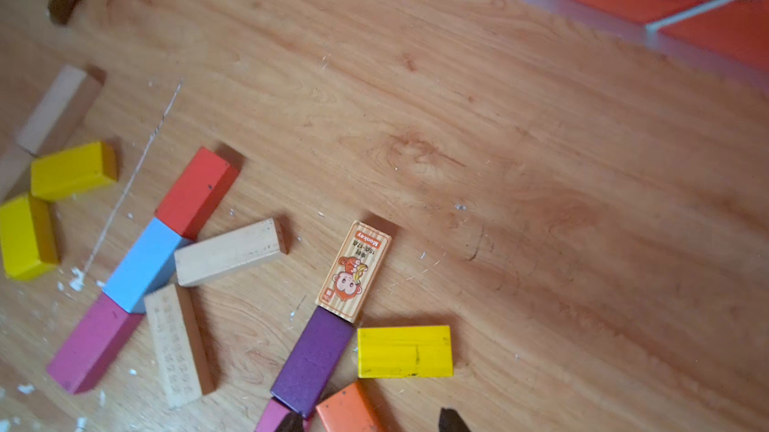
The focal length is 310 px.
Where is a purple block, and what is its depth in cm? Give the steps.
Location: (327, 333)
Opposite edges: (292, 351), (332, 372)
Apparent span = sqrt((332 - 292)**2 + (372 - 351)**2) = 45 px
Real span ~ 2.9 cm
Distance = focal length * real span / apparent span = 310 * 2.9 / 45 = 20.0 cm
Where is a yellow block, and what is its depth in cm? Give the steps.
Location: (398, 352)
Opposite edges: (358, 353), (451, 351)
Apparent span = sqrt((451 - 358)**2 + (353 - 351)**2) = 93 px
Real span ~ 6.0 cm
Distance = focal length * real span / apparent span = 310 * 6.0 / 93 = 20.0 cm
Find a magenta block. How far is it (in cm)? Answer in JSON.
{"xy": [94, 343], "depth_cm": 21.6}
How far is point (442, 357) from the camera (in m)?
0.195
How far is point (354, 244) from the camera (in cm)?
21.4
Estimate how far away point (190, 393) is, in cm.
20.4
